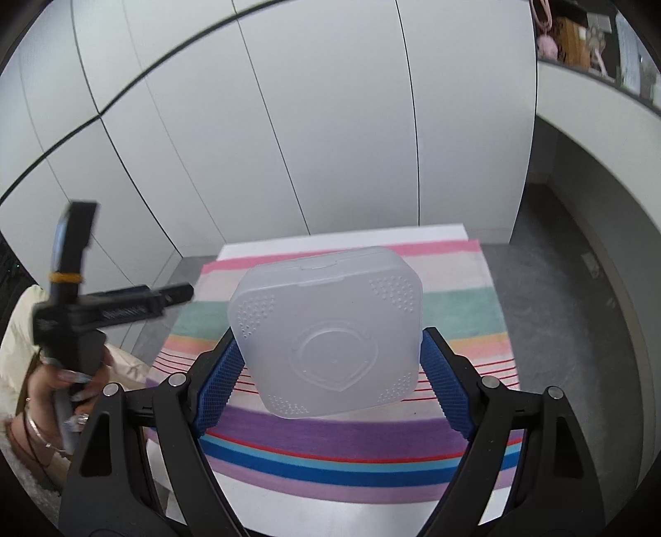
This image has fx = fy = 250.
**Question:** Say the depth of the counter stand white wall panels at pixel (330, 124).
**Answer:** 735 millimetres

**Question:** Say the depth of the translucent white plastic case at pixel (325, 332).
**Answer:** 104 millimetres

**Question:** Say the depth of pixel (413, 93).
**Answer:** 611 millimetres

